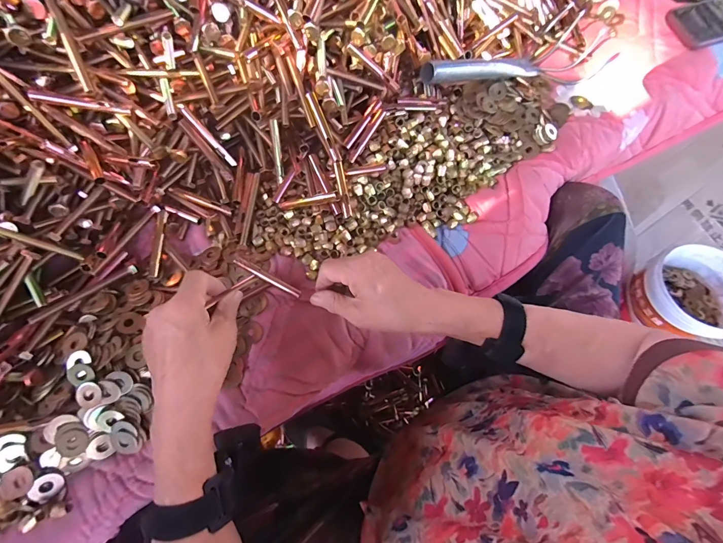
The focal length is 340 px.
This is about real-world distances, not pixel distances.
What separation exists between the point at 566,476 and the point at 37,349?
0.490 meters

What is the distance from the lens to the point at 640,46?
0.545 metres

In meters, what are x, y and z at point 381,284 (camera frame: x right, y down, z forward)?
(0.018, 0.013, 0.318)

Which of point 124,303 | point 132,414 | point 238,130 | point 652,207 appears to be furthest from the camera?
point 652,207

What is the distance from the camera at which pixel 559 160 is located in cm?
46.3

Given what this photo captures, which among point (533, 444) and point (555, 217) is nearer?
point (533, 444)

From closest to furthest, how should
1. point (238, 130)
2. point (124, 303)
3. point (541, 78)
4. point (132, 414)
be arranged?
point (132, 414)
point (124, 303)
point (238, 130)
point (541, 78)

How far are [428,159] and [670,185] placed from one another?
1.086 m

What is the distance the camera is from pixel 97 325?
36.1 centimetres

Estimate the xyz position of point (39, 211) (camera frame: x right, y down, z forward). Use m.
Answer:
(-0.358, -0.066, 0.377)

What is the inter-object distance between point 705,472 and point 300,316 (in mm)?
338

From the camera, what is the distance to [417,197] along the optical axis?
1.488 ft

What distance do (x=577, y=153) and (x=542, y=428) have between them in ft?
1.268

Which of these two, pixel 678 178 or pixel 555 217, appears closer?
pixel 555 217

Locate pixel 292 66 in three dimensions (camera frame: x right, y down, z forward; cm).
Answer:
(-8.3, -24.6, 40.7)

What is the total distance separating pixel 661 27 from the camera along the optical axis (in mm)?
548

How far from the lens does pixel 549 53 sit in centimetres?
56.3

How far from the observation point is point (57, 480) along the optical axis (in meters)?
0.322

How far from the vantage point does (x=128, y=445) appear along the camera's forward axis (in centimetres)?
33.6

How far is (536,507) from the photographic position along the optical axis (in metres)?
0.227

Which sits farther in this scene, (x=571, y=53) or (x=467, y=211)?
(x=571, y=53)

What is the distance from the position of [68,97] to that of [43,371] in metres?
0.286

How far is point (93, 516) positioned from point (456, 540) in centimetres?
33.0
